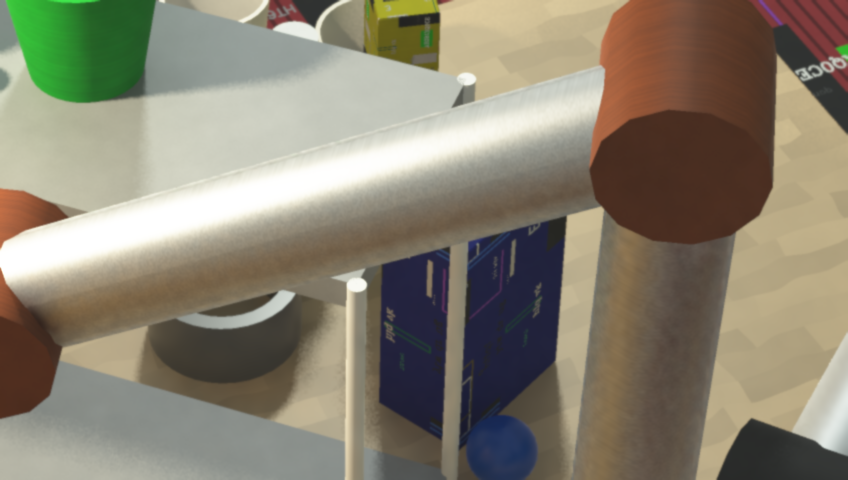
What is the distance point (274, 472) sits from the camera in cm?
180.7

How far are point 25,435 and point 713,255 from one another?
72.3 cm

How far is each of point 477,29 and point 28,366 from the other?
86.8 centimetres

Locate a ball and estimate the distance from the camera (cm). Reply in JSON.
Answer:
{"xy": [501, 449], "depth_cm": 179.6}

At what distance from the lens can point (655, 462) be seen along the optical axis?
1.277m

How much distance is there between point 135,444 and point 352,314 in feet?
1.190

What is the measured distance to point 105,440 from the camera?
5.976ft

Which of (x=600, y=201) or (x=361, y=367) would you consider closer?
(x=600, y=201)

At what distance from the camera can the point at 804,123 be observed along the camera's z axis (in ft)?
6.775

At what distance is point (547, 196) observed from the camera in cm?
118.4

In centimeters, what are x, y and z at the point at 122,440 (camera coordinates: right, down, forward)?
(-17.9, 11.9, 182.2)

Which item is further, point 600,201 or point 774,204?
point 774,204

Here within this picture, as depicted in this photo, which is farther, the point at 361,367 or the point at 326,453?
the point at 326,453

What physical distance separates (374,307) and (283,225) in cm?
69.9

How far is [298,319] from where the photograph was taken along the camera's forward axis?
74.54 inches

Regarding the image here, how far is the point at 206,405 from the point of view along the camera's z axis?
1.844 m

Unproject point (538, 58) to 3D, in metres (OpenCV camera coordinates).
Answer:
(0.079, -0.125, 2.107)

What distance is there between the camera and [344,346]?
6.252 ft
